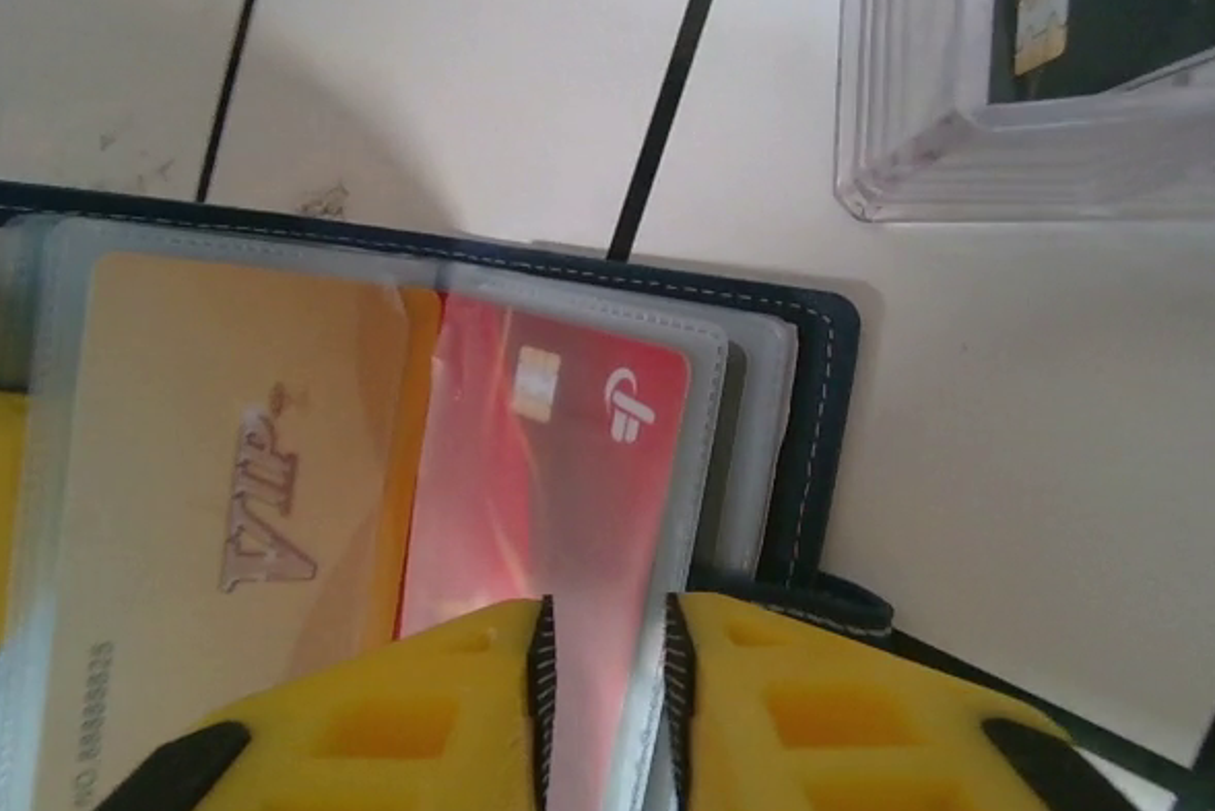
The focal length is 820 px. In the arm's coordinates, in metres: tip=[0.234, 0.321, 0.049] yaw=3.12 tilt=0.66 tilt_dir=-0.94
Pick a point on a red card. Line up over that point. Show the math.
Red card: pixel (555, 457)
Going straight down, the gripper lands at: (684, 588)
Error right in the picture ≈ -0.020 m
Error up in the picture ≈ 0.019 m
Picture right, in the arm's axes = (cos(yaw), sin(yaw)) = (cos(3.12), sin(3.12)) = (-1.000, 0.022)
Picture up, in the arm's axes = (-sin(yaw), cos(yaw)) = (-0.022, -1.000)
Move = error right × picture right + error up × picture up = -0.020 × (-1.000, 0.022) + 0.019 × (-0.022, -1.000) = (0.020, -0.019) m
New position = tip + move = (0.234, 0.321) + (0.020, -0.019) = (0.254, 0.302) m
Distance to move = √(0.020² + (-0.019)²) = 0.028 m
Lined up to begin with (within 0.02 m)? 0.028 ≥ 0.02, so no
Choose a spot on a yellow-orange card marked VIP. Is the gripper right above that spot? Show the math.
Yellow-orange card marked VIP: pixel (246, 516)
Going straight down, the gripper lands at: (684, 588)
Error right in the picture ≈ -0.063 m
Error up in the picture ≈ 0.010 m
Picture right, in the arm's axes = (cos(yaw), sin(yaw)) = (cos(3.12), sin(3.12)) = (-1.000, 0.022)
Picture up, in the arm's axes = (-sin(yaw), cos(yaw)) = (-0.022, -1.000)
Move = error right × picture right + error up × picture up = -0.063 × (-1.000, 0.022) + 0.010 × (-0.022, -1.000) = (0.063, -0.011) m
New position = tip + move = (0.234, 0.321) + (0.063, -0.011) = (0.297, 0.310) m
Distance to move = √(0.063² + (-0.011)²) = 0.064 m
Lined up (within 0.02 m)? 0.064 ≥ 0.02, so no
